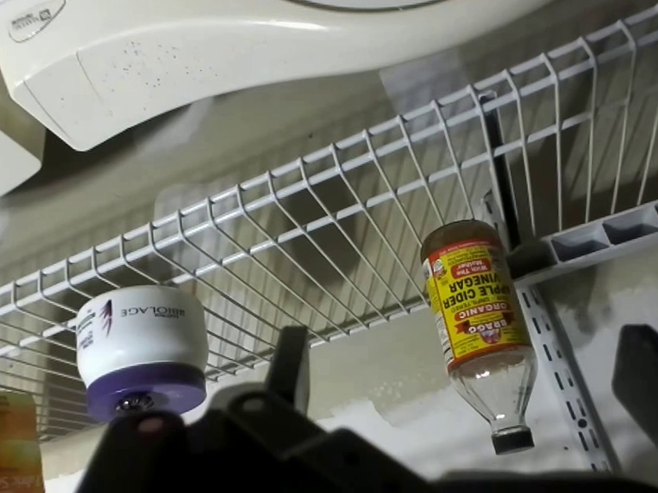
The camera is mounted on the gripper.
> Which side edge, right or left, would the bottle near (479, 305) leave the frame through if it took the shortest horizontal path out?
Right.
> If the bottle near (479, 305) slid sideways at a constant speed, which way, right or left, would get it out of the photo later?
Left.
